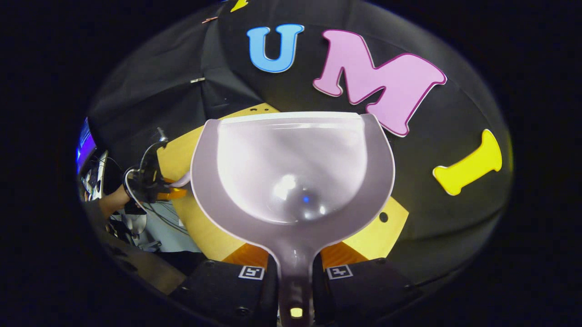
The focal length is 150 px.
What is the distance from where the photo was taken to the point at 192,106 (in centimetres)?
80.7

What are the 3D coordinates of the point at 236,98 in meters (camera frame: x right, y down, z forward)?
(-0.418, -0.587, 0.934)

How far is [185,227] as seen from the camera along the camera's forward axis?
0.361 m

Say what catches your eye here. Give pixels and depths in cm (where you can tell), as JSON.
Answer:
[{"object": "round desktop", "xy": [209, 227], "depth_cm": 38.7}, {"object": "broom", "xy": [181, 182]}, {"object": "lilac dustpan", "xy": [291, 172]}]

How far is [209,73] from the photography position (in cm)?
70.3

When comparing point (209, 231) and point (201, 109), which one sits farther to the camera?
point (201, 109)

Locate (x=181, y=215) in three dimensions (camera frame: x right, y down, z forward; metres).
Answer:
(-0.397, 0.196, 0.386)

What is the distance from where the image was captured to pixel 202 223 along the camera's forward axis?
0.389m

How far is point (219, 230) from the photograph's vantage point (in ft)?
1.265

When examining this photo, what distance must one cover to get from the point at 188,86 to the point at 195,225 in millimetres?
1003

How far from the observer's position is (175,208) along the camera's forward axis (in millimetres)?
394

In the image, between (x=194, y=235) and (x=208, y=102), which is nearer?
(x=194, y=235)

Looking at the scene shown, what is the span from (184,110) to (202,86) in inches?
9.43

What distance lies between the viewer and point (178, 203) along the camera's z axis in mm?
409

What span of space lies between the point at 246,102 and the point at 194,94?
0.421 m

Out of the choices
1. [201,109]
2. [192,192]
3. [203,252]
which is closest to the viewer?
[203,252]

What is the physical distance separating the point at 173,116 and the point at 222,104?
410 millimetres

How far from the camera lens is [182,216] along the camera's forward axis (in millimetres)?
383
